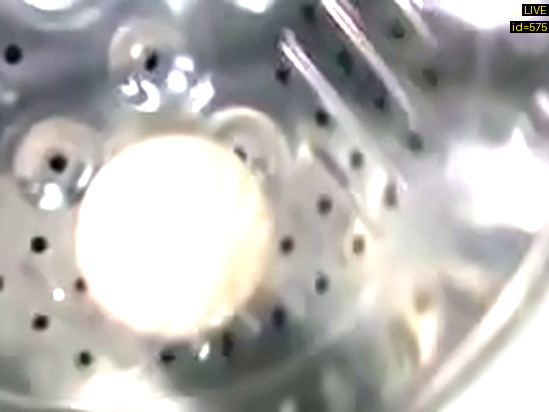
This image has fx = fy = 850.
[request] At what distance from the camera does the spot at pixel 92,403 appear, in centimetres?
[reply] 33.9 centimetres
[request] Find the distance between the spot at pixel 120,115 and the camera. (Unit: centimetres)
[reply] 32.3 centimetres
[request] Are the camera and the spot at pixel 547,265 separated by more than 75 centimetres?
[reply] no
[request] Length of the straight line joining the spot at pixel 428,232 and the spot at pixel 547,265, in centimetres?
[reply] 5.6 centimetres
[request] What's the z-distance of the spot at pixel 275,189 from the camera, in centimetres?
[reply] 35.2 centimetres
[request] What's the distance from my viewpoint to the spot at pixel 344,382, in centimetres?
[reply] 33.0 centimetres
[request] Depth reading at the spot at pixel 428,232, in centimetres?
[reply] 36.3 centimetres
